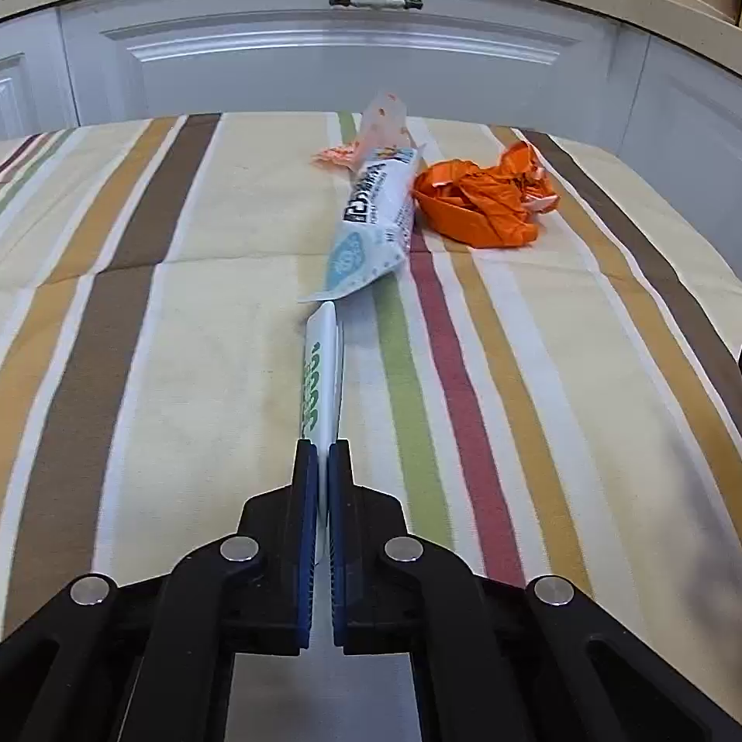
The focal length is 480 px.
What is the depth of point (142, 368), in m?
0.173
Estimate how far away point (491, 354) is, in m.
0.181
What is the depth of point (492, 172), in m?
0.234
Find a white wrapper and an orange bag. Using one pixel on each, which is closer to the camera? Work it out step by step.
White wrapper: pixel (376, 223), depth ≈ 19.4 cm
Orange bag: pixel (467, 202), depth ≈ 22.5 cm
Compare the depths: 19.4 < 22.5
Answer: white wrapper
